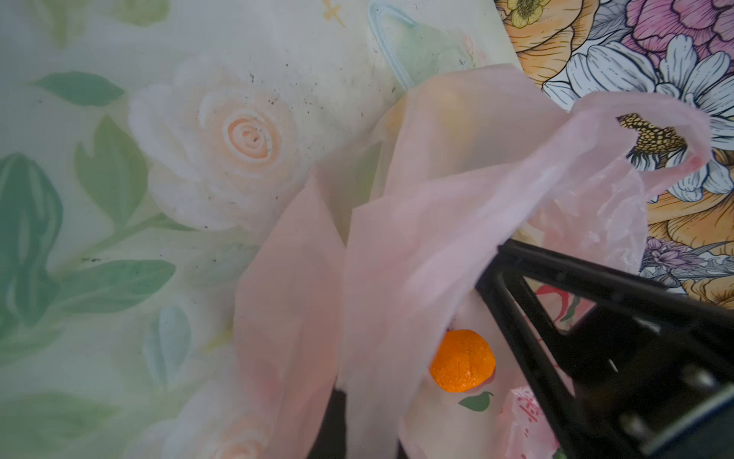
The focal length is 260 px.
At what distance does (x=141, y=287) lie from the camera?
5.02 inches

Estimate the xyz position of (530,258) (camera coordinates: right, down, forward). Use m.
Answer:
(0.067, 0.014, 0.100)

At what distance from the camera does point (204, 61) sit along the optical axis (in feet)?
0.510

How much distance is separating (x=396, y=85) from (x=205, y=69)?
167 mm

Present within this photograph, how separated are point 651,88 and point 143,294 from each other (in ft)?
2.169

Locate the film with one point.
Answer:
(436, 218)

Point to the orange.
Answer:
(463, 366)

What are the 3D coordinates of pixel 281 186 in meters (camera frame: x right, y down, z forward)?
(-0.051, -0.022, 0.174)

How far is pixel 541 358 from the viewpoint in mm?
95

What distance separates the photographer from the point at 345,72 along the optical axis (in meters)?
0.217

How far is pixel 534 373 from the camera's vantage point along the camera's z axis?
0.095 metres

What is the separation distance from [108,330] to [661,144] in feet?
2.396

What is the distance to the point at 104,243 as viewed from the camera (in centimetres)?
12.2

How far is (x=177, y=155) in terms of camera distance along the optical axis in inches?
5.59

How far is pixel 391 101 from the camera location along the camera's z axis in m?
0.247

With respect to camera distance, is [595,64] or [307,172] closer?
[307,172]

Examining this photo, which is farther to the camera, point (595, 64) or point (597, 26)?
point (595, 64)

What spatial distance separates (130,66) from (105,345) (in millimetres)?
130

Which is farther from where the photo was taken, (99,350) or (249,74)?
(249,74)
